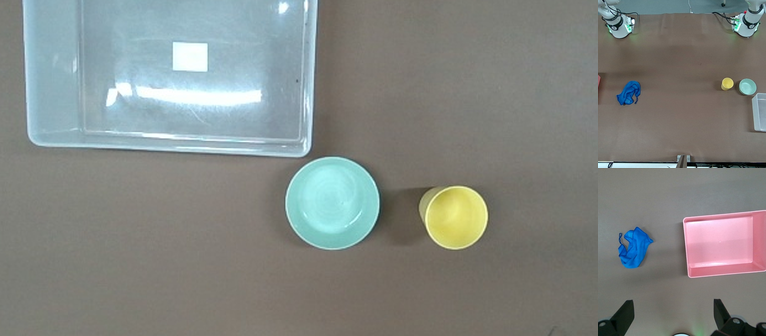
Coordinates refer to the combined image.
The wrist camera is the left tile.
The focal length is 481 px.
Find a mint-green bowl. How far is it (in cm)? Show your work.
Pixel: (331, 203)
Edges: (285, 203), (380, 203)
Span in the image = 380 - 285 = 95 px
Real span ~ 12.5 cm
Distance from the camera = focal length * real span / span in the image = 481 * 12.5 / 95 = 63.3 cm
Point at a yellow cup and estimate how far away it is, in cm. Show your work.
Pixel: (455, 217)
Edges: (419, 217), (488, 217)
Span in the image = 488 - 419 = 69 px
Real span ~ 8.5 cm
Distance from the camera = focal length * real span / span in the image = 481 * 8.5 / 69 = 59.3 cm
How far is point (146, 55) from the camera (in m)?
0.62
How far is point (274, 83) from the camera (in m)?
0.63
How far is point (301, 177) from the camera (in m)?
0.64
